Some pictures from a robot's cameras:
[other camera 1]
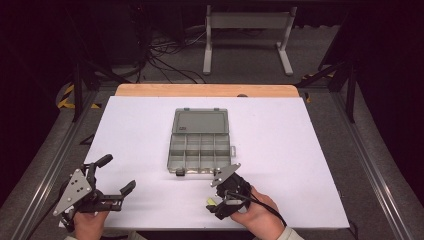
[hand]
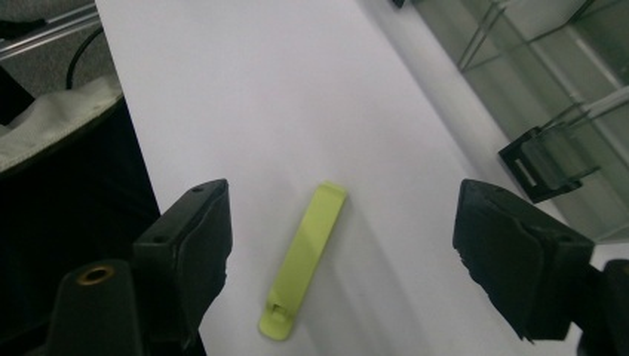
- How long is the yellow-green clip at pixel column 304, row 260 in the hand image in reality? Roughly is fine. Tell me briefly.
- About 67 mm, I think.
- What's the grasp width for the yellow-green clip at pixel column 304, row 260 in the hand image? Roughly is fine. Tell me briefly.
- Close to 13 mm.
